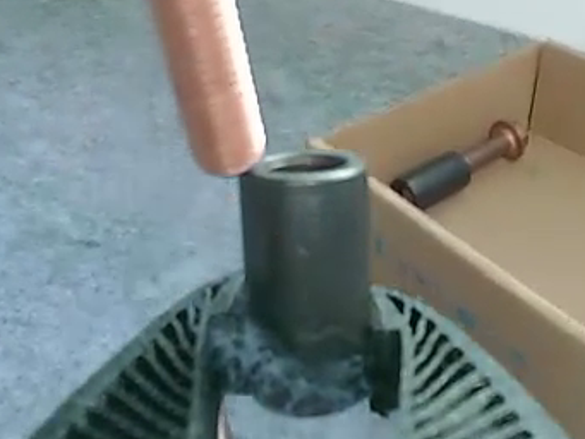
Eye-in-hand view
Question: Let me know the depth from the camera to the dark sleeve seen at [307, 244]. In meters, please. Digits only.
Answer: 0.100

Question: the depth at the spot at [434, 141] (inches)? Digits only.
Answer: 13.7

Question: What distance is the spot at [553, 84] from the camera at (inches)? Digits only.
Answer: 14.5

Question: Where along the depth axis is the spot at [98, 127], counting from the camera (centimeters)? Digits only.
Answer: 41.5

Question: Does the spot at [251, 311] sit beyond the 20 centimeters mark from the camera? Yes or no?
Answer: no

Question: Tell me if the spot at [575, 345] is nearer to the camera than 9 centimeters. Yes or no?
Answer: no

